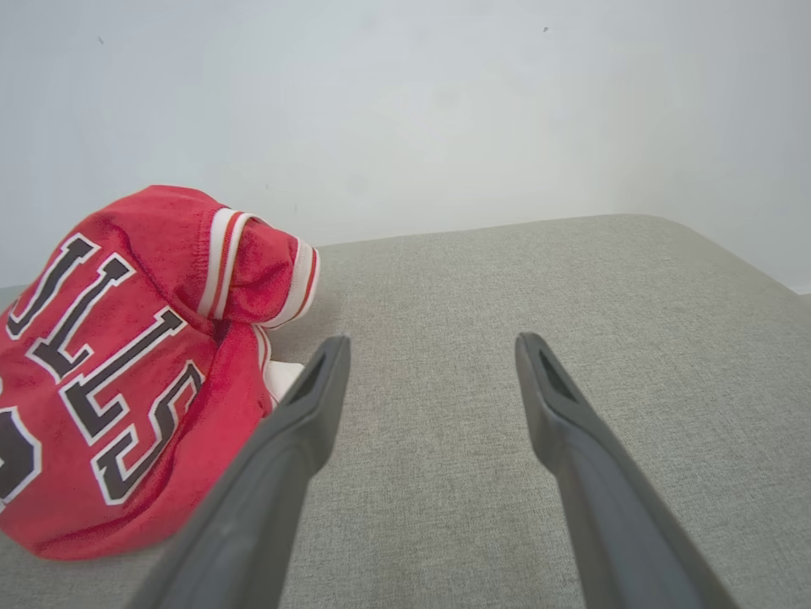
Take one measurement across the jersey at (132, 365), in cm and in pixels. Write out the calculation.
Physical size ≈ 19.6 cm
Endpoints: (4, 532), (249, 214)
Apparent size = √((249 - 4)² + (532 - 214)²) = 401 px
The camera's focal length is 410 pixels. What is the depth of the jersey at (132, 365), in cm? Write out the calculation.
Distance from the camera = focal length × physical size / apparent size = 410 × 19.6 / 401 = 20.0 cm
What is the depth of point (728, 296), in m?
0.338
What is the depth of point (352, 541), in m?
0.194
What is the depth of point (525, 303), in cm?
33.3
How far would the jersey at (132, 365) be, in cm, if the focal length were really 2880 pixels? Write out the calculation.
Distance from the camera = focal length × physical size / apparent size = 2880 × 19.6 / 401 = 140.8 cm
